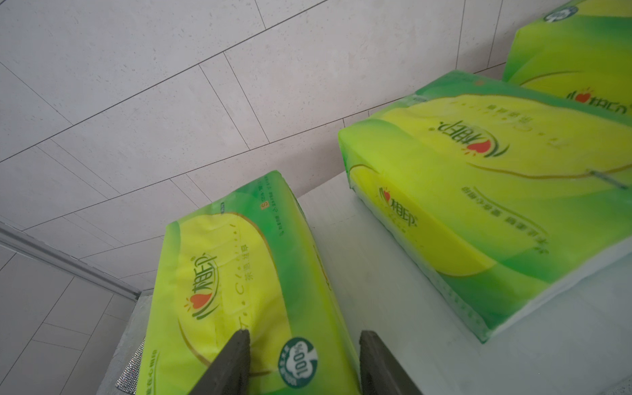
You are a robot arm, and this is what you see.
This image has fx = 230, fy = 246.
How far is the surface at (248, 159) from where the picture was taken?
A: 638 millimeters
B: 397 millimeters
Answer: B
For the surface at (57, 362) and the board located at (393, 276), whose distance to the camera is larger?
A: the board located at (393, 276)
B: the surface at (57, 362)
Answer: B
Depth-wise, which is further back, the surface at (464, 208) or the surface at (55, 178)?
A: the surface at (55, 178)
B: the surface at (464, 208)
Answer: A
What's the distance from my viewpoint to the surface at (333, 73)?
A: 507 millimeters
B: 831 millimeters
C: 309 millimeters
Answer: C
